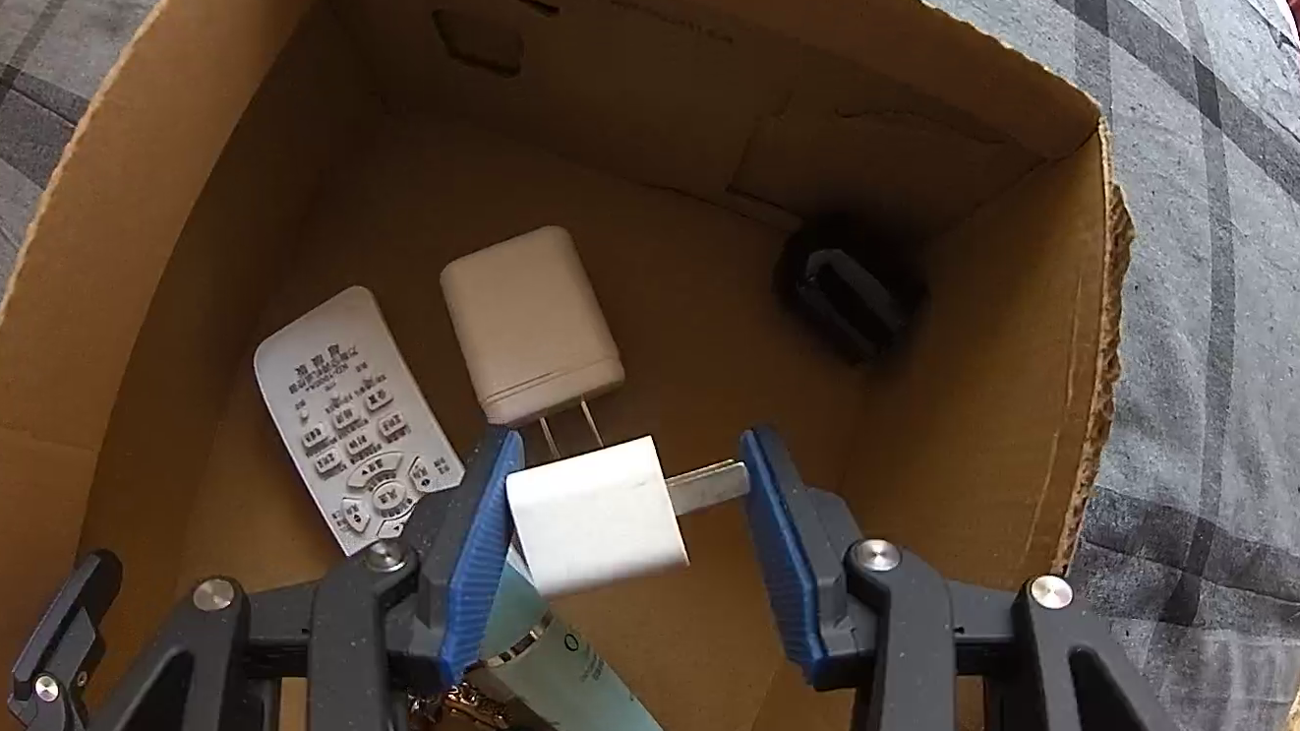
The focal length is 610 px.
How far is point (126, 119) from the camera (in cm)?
9.7
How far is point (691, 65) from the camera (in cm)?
14.5
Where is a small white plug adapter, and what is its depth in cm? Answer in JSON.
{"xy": [596, 527], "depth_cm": 9.6}
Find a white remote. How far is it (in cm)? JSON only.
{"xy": [350, 419], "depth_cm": 15.8}
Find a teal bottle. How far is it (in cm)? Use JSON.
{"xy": [576, 685], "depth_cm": 13.3}
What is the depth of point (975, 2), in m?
0.240
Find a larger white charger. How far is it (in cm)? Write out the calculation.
Location: (532, 331)
Edges: (498, 243), (561, 409)
Apparent span = sqrt((561 - 498)^2 + (409 - 243)^2) = 178 px
Actual span: about 5.1 cm
Depth = focal length * actual span / apparent span = 610 * 5.1 / 178 = 17.5 cm
